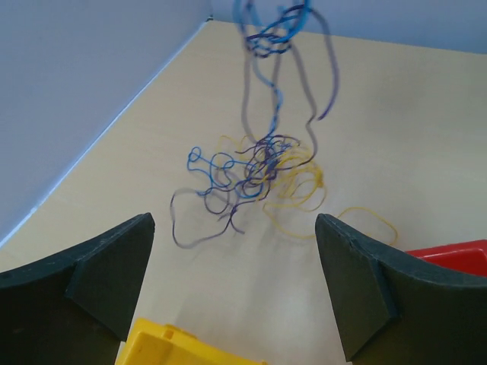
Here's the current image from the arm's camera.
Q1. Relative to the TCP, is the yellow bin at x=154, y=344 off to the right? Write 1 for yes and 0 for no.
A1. 0

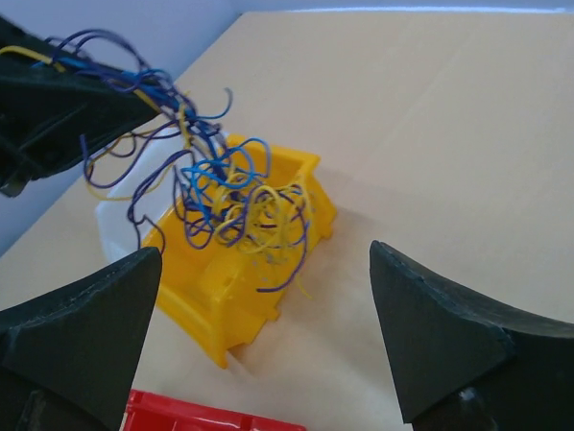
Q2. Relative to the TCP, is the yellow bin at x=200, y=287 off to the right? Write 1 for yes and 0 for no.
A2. 0

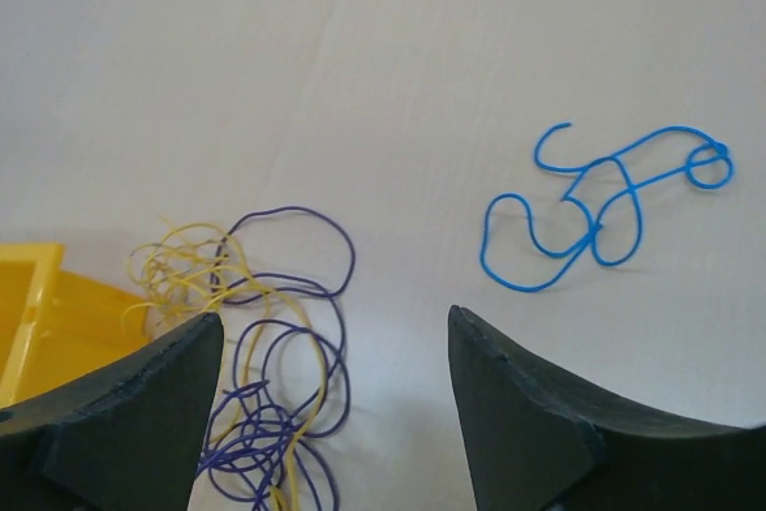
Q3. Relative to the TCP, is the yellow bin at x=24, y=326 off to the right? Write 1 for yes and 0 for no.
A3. 0

